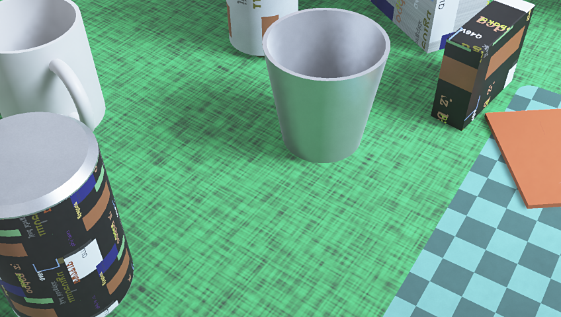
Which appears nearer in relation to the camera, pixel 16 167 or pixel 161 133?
pixel 16 167

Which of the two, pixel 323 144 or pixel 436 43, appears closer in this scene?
pixel 323 144

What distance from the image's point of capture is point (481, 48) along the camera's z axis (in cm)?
43.4

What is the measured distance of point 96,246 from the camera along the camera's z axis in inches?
13.02

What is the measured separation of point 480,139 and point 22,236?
33.1cm

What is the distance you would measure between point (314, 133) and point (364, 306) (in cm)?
12.3

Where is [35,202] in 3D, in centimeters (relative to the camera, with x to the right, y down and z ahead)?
(-11.3, 2.0, 29.0)

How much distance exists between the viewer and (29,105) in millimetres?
446

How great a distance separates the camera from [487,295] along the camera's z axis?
1.241ft

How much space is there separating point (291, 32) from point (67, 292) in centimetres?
23.3

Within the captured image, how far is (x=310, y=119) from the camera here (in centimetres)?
42.3

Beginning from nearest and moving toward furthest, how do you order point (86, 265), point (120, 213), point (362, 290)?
point (86, 265) < point (362, 290) < point (120, 213)

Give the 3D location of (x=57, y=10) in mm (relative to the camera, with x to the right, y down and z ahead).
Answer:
(-167, -111, 474)

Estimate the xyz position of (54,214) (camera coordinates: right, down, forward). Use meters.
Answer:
(-0.107, 0.026, 0.297)

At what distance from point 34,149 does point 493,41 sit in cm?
31.0

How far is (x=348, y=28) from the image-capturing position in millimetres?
452

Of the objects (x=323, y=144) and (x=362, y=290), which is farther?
(x=323, y=144)

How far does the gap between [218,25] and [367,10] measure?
144 millimetres

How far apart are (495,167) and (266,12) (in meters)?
0.217

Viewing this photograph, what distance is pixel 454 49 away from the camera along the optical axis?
1.457ft

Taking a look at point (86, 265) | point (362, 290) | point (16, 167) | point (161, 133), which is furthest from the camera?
point (161, 133)

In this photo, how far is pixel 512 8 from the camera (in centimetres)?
47.1

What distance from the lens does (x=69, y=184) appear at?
0.980ft
